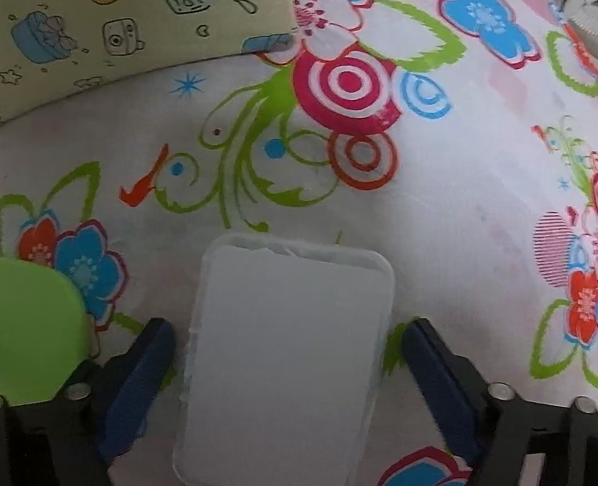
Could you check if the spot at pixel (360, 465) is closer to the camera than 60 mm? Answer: nope
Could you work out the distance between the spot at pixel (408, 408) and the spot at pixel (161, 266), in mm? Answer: around 112 mm
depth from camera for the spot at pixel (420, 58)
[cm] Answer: around 14.5 cm
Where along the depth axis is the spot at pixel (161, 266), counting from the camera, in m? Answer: around 0.122 m
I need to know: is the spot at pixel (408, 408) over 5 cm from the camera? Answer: yep
